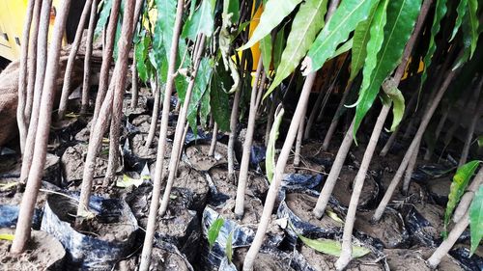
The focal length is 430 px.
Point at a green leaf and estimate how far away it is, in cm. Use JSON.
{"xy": [272, 144], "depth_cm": 58.9}
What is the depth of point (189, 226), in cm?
80.8
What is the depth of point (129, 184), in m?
0.869
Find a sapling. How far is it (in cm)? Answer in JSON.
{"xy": [182, 126], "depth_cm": 67.7}
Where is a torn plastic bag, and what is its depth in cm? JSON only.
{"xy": [89, 243], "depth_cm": 67.3}
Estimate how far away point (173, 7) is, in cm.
62.4
